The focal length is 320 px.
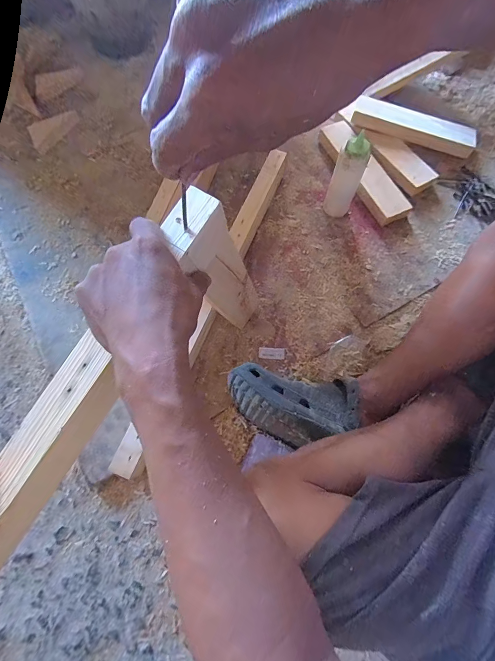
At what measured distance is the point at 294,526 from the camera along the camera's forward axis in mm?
299

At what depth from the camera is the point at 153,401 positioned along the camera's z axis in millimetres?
218

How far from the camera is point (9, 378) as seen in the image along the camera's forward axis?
0.600m

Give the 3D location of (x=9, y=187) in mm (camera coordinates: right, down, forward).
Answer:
(-537, -323, 721)

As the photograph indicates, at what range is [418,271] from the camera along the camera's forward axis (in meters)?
0.660

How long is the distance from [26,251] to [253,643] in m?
0.758

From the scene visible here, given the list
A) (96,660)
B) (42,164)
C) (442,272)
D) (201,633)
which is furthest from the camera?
(42,164)

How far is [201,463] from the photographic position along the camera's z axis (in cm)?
21.5

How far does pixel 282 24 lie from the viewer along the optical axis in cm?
13.7

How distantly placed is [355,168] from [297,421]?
0.460 metres

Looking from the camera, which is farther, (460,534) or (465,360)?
(465,360)

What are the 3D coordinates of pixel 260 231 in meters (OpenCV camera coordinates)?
(0.029, -0.216, 0.695)

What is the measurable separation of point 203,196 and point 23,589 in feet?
2.025

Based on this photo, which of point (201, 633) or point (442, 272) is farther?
point (442, 272)

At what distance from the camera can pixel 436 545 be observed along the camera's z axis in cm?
33.5

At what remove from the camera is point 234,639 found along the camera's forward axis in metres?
0.182

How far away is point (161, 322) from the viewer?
0.765 feet

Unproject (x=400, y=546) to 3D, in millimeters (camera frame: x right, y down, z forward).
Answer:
(154, 218, 323)

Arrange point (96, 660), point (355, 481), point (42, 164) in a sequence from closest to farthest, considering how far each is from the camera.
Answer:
point (355, 481) → point (96, 660) → point (42, 164)

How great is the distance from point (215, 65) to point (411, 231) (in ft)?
2.190

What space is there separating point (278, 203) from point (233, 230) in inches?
6.62

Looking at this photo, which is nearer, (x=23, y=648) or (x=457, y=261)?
(x=23, y=648)

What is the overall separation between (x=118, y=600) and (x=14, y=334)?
0.497m
